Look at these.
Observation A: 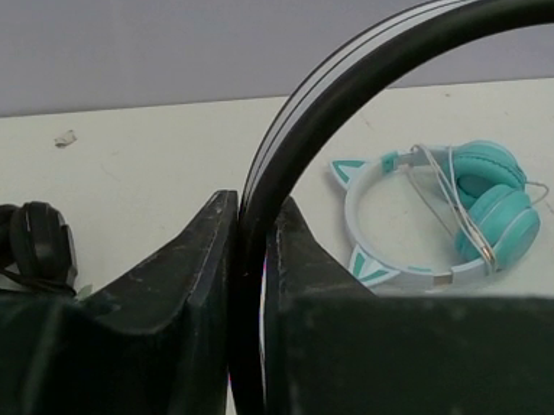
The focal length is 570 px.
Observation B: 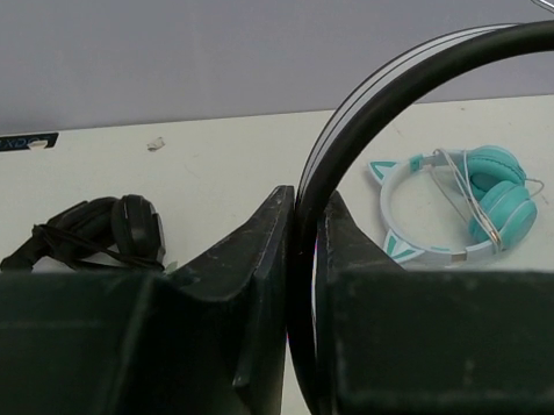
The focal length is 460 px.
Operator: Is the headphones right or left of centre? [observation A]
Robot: right
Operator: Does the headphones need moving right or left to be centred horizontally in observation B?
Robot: left
